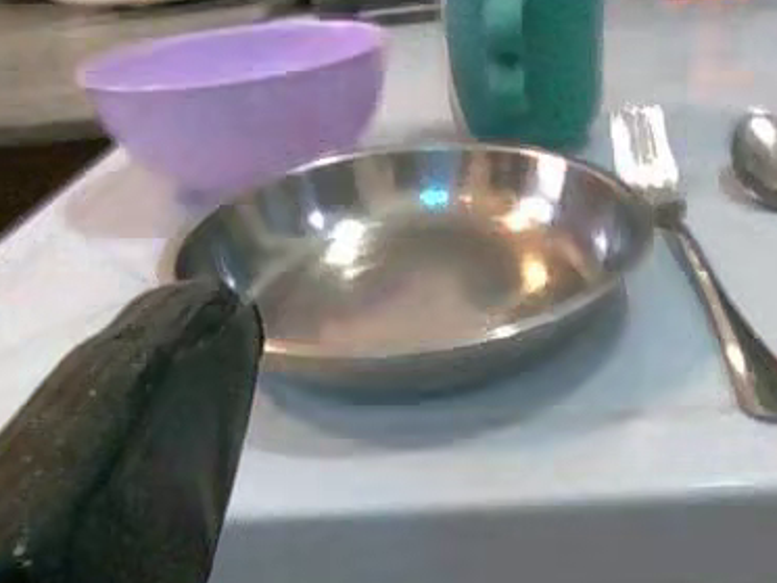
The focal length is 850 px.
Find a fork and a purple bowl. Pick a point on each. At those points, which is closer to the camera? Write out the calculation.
Fork: at (696, 253), depth ≈ 30.8 cm
Purple bowl: at (234, 97), depth ≈ 34.0 cm
Depths: 30.8 < 34.0
Closer to the camera: fork
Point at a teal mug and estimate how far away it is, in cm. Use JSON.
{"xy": [527, 38], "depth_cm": 37.0}
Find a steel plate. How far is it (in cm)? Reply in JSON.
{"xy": [412, 262], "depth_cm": 31.8}
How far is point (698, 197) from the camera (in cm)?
36.2
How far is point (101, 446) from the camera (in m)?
0.066
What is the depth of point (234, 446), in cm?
9.4
